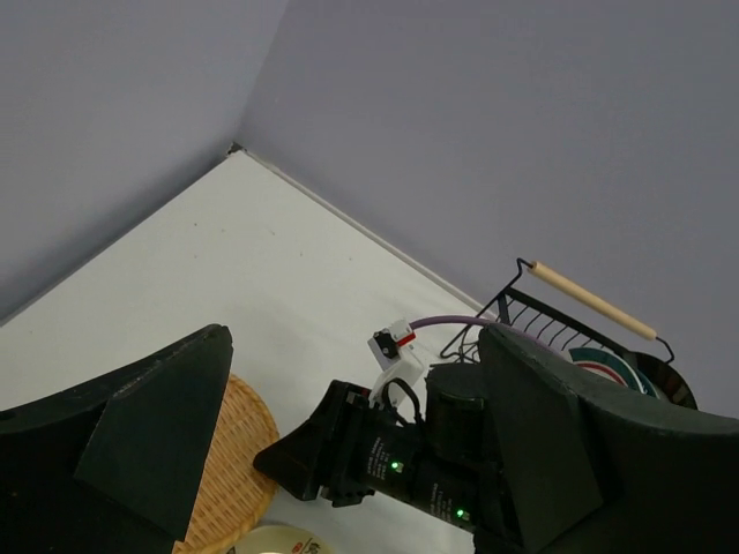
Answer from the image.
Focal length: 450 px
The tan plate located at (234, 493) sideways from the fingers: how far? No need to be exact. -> Left: 5 in
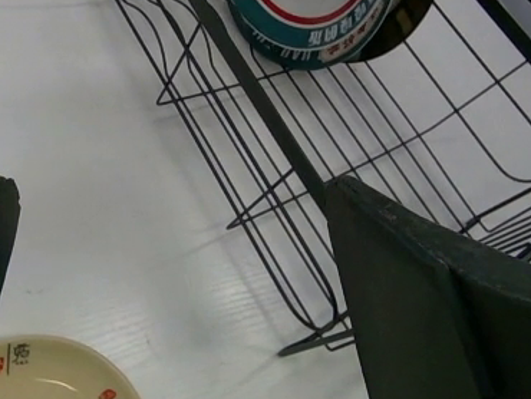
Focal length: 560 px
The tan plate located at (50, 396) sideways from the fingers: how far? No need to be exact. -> Left: 3 in
